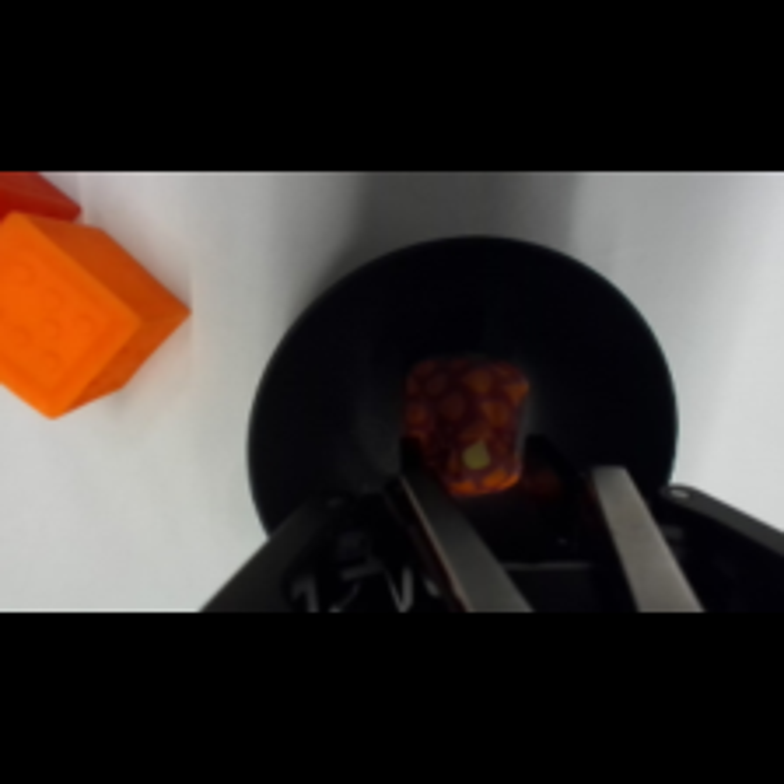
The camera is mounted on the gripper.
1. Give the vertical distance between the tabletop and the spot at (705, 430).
roughly 0.0 inches
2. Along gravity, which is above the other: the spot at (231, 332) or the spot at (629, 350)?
the spot at (629, 350)
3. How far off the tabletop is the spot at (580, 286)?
roughly 1.9 inches
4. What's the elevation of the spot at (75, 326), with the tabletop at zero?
roughly 1.8 inches
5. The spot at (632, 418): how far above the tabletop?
roughly 1.7 inches
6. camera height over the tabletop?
roughly 8.6 inches
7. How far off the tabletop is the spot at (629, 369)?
roughly 1.8 inches
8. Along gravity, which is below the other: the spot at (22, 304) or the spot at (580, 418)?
the spot at (580, 418)
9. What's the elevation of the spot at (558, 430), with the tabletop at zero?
roughly 0.6 inches
